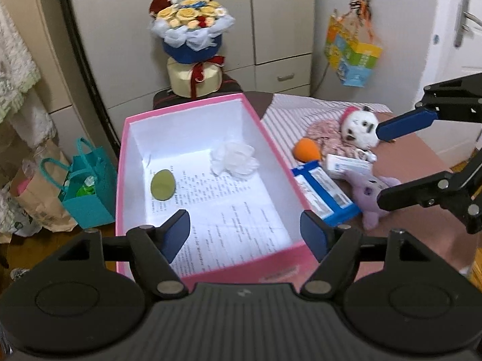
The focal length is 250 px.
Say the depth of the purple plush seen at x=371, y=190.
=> 34.3 cm.
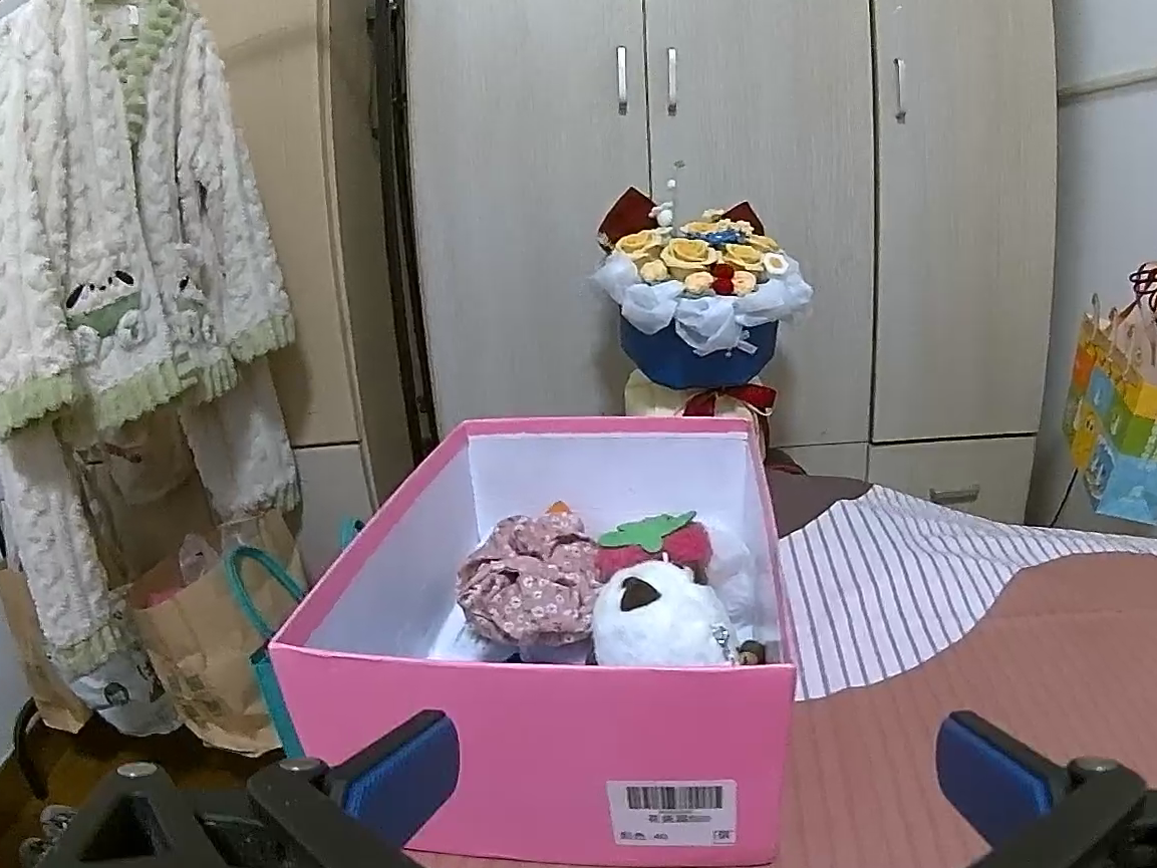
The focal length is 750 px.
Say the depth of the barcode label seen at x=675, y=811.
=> 28.1 cm.
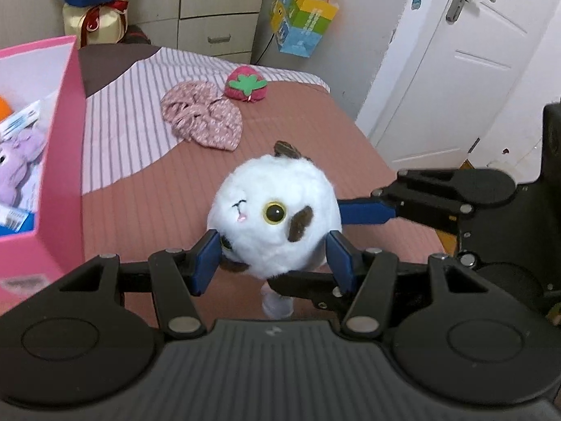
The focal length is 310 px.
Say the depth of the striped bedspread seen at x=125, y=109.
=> 37.7 cm.
